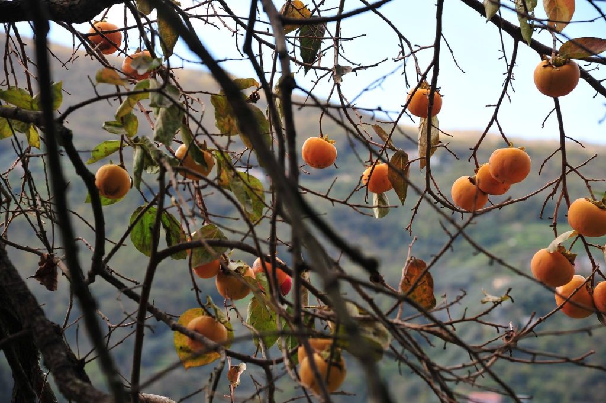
Question: Identify the one closer to the camera: the persimmon with green calyx located at <324, 371> or the surface at <211, 154>.
A. the persimmon with green calyx located at <324, 371>
B. the surface at <211, 154>
Answer: A

Question: What's the camera's distance to the green leaf located at <183, 339>?
A. 1.34m
B. 0.83m
Answer: A

Question: I want to know how far the surface at <58, 2> is from the camera.
A. 1.53m
B. 1.06m
C. 3.19m
D. 2.20m
Answer: A

Question: What distance is the surface at <462, 201> from the camera at?
A. 1.70m
B. 1.12m
C. 2.58m
Answer: A

